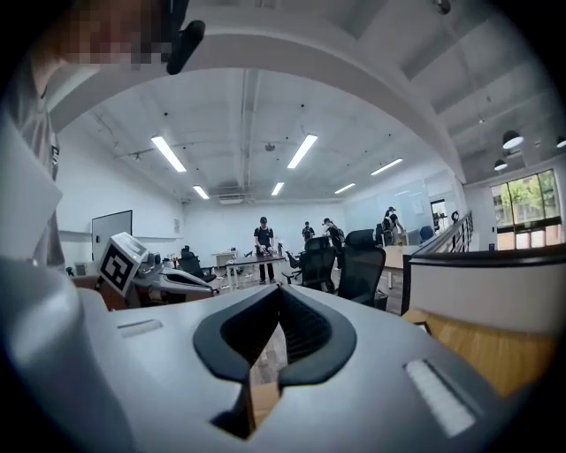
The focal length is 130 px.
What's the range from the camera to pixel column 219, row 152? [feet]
10.3 feet.
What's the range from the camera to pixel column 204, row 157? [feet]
10.4 feet.
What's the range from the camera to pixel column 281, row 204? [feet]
19.9 feet.
